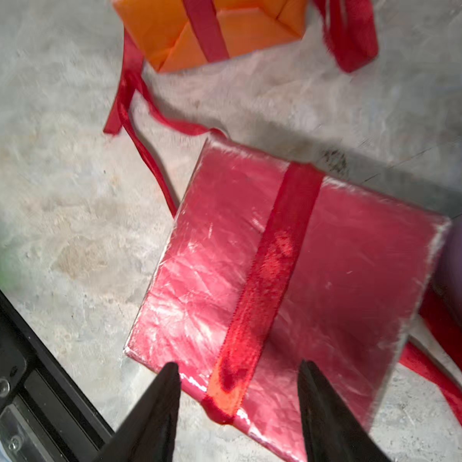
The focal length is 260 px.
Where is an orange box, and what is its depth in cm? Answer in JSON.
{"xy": [186, 34], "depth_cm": 20.2}
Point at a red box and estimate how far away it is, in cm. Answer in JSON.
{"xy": [371, 247], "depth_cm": 12.7}
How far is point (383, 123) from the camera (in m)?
0.20
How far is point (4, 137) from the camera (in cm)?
28.7
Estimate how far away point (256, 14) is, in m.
0.19
